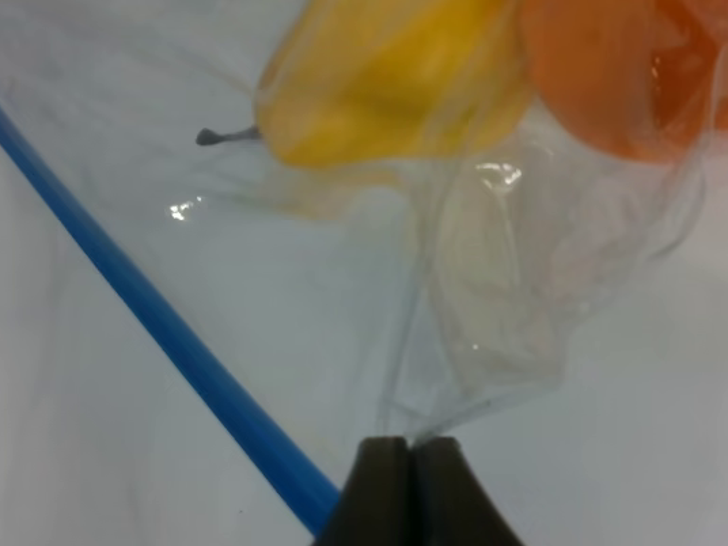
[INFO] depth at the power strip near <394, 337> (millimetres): Not found.
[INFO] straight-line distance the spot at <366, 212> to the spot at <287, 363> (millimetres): 55
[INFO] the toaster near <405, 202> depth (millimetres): Not in the image.
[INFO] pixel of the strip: <152, 310>
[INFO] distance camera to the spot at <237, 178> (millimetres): 285
